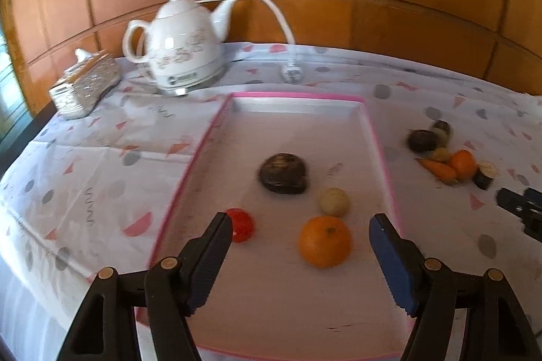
Suppose the dark brown fruit located at (281, 173) and the carrot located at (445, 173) swapped spots. In the image, which side of the dark brown fruit located at (281, 173) would the carrot then be on: right or left? Answer: left
Which half of the picture would contain the carrot, right or left, after a flip that keeps the top and bottom edges where they are? Answer: left
